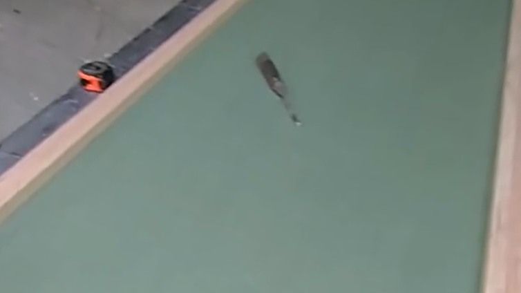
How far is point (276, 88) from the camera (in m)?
1.077
